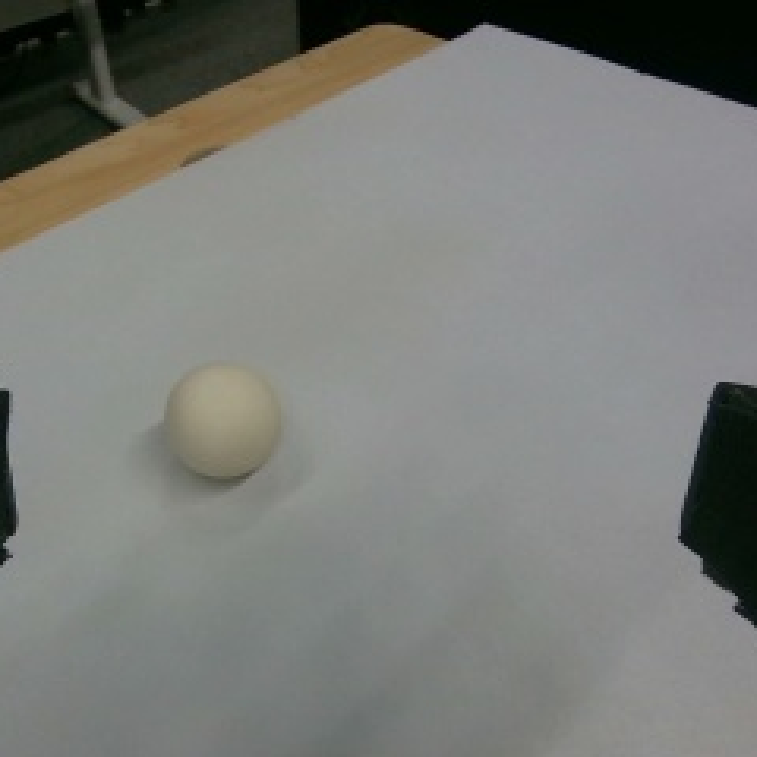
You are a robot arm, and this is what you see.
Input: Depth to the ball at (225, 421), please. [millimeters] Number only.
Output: 220
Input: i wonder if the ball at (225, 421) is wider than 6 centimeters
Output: No.
